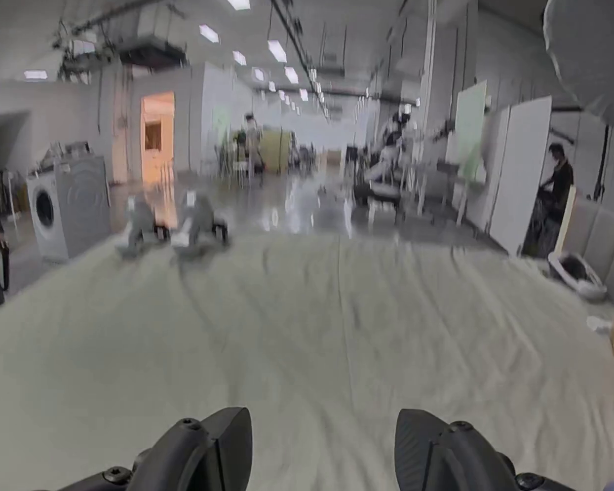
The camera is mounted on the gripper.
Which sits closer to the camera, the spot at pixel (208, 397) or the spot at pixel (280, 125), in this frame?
spot at pixel (208, 397)
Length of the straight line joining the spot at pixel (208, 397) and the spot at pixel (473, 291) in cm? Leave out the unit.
68.0
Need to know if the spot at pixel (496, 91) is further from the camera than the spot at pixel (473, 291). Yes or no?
Yes
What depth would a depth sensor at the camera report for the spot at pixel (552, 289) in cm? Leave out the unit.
71.5
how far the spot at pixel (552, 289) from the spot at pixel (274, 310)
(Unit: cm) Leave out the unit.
93.1
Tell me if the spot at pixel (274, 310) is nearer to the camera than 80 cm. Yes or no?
Yes
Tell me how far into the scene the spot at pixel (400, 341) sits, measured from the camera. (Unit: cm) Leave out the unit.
45.6
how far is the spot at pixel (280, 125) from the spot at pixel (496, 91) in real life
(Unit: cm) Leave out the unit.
549.7
